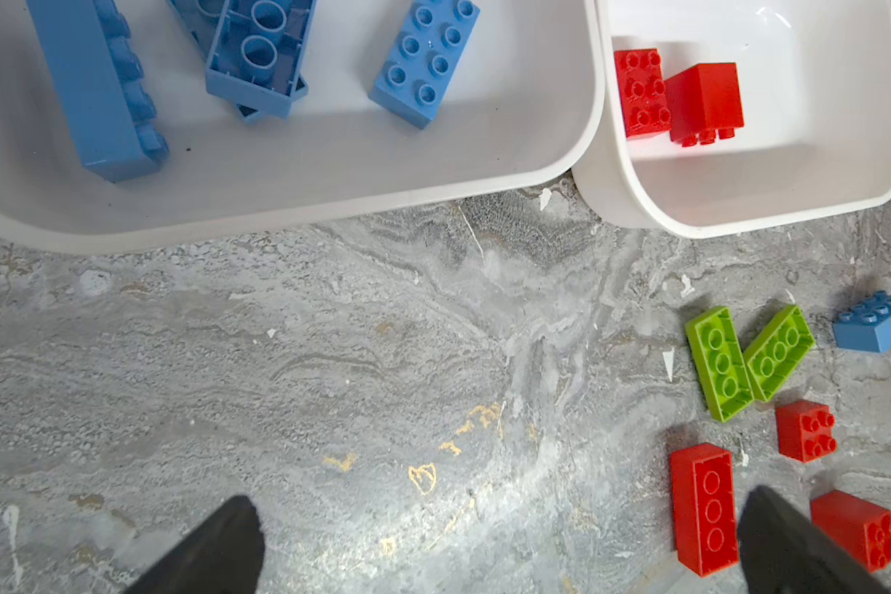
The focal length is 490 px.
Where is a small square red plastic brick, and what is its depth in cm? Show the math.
Position in the image: (806, 421)
Edges: (777, 433), (831, 428)
Apparent span = sqrt((831 - 777)^2 + (433 - 428)^2) = 54 px
Actual span ≈ 3.7 cm
Distance = focal length * actual span / apparent span = 490 * 3.7 / 54 = 33.6 cm
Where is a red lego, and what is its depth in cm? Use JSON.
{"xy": [704, 488], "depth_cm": 29.1}
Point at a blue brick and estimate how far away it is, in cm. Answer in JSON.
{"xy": [83, 30], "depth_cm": 17.6}
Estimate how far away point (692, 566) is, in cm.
29.0
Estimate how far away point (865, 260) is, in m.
0.40
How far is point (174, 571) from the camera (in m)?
0.07
